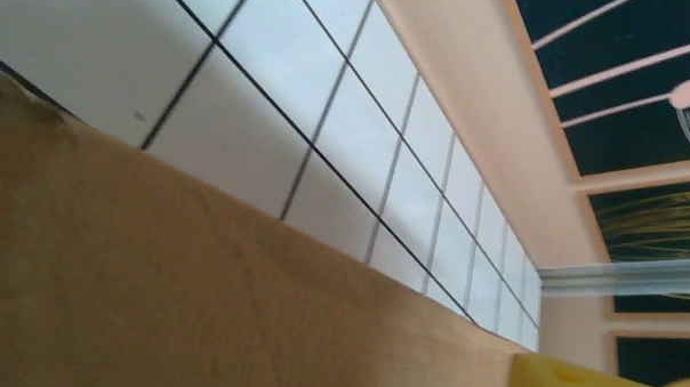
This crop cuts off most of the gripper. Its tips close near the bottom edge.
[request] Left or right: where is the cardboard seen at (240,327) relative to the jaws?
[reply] left
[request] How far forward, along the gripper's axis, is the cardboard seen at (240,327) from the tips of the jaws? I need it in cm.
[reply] approx. 8.9 centimetres
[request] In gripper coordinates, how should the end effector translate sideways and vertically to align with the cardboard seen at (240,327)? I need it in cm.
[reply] 5.7 centimetres to the left, 6.4 centimetres down
